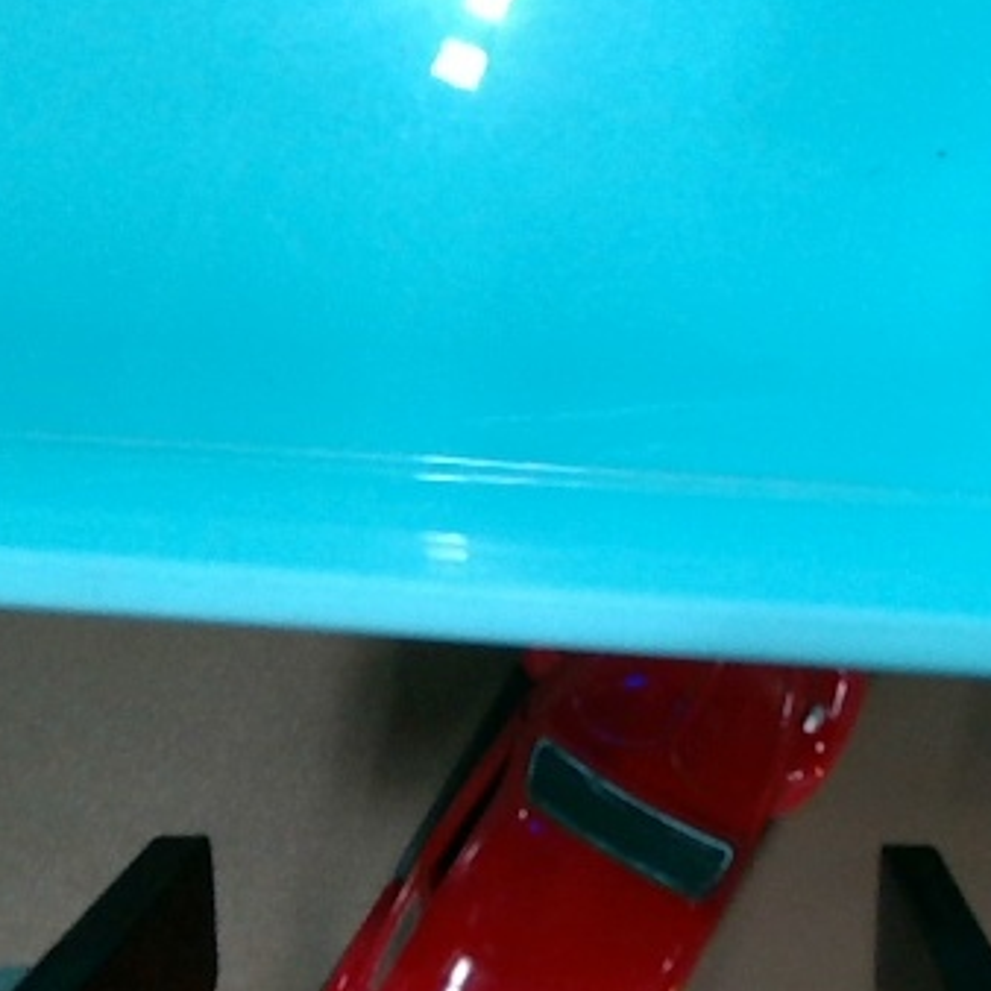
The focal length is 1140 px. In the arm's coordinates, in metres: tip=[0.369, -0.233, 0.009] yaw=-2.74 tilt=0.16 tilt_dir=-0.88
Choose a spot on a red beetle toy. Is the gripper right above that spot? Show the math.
Red beetle toy: pixel (581, 922)
Spot straight below the gripper: (557, 869)
Offset right in the picture: about 0.004 m
Offset up in the picture: about -0.007 m
Picture right, in the arm's axes = (cos(yaw), sin(yaw)) = (cos(-2.74), sin(-2.74)) = (-0.920, -0.391)
Picture up, in the arm's axes = (-sin(yaw), cos(yaw)) = (0.391, -0.920)
Move = offset right * picture right + offset up * picture up = 0.004 * (-0.920, -0.391) + (-0.007) * (0.391, -0.920) = (-0.006, 0.005) m
Goal = tip + move = (0.369, -0.233) + (-0.006, 0.005) = (0.363, -0.228) m
Length of the move = sqrt((-0.006)^2 + 0.005^2) = 0.008 m
Lined up (within 0.02 m)? 0.008 < 0.02, so yes
